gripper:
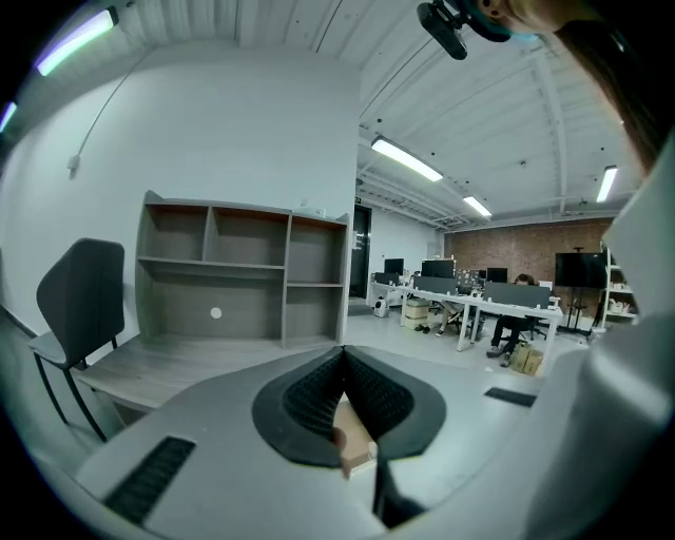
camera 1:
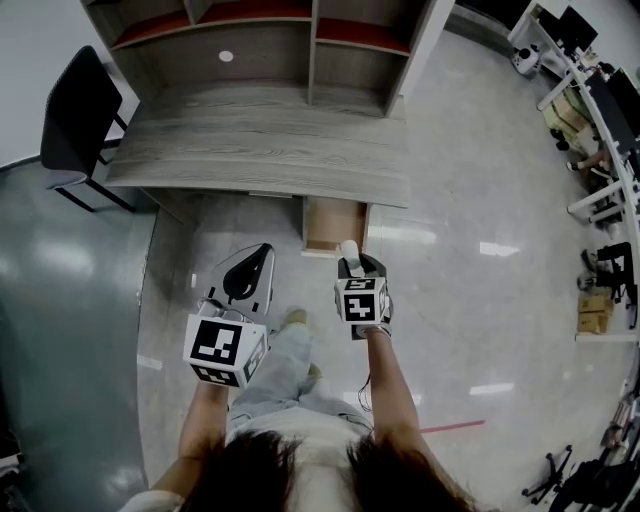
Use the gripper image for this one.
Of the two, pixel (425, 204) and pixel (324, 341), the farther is pixel (425, 204).
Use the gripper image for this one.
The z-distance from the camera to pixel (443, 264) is 2.21 m.
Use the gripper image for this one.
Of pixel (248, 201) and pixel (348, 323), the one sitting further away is pixel (348, 323).
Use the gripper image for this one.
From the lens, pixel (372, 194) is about 3.47 m away.
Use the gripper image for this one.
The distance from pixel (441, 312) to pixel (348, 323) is 2.61 m.
